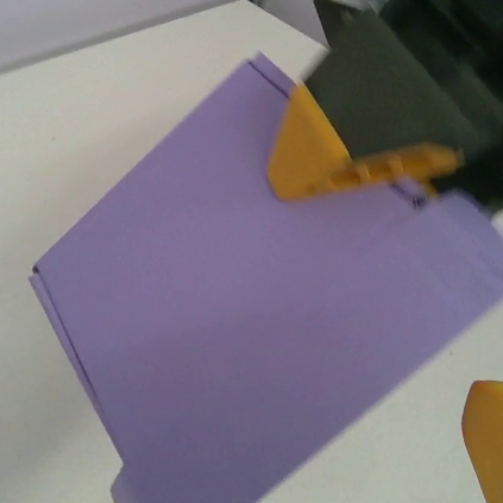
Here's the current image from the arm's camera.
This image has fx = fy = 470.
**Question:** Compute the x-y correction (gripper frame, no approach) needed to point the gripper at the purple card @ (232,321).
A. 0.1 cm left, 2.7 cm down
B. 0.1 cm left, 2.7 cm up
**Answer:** A.

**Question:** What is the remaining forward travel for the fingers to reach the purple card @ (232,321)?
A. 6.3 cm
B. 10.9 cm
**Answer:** A.

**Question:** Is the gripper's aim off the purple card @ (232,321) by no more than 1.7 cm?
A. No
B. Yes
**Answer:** A.

